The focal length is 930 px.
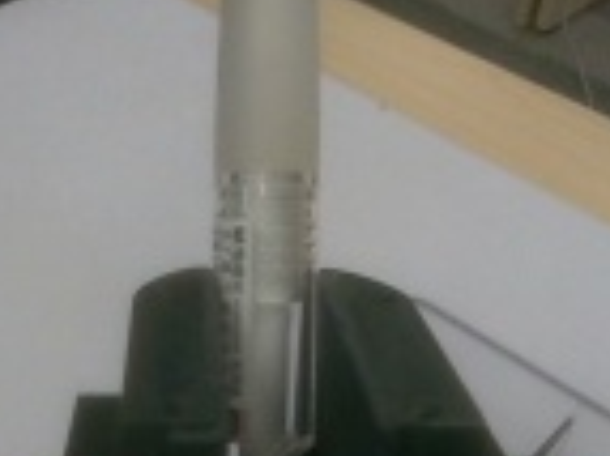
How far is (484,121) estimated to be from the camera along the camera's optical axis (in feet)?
1.558

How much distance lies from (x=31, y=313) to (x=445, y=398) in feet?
0.908

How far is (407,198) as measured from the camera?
394 mm

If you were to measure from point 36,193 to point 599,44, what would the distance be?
1.659 meters

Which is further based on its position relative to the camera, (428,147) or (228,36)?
(428,147)

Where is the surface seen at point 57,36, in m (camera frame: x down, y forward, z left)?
(-0.099, 0.471, 0.128)

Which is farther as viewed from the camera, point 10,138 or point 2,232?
point 10,138

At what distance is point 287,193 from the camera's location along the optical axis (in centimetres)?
8.5

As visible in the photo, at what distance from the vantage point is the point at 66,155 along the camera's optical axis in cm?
39.9

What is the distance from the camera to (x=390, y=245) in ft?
1.222

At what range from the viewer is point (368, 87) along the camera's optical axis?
0.490m

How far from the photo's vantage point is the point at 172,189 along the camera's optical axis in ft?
1.272

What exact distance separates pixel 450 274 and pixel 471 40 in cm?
154.6

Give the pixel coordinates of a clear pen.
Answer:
(270, 155)

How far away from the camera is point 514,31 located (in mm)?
1878

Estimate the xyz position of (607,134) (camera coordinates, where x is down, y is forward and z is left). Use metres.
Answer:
(-0.045, 0.474, -0.144)

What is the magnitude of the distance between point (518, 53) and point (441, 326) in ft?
5.114

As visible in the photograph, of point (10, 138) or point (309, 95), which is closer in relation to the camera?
point (309, 95)
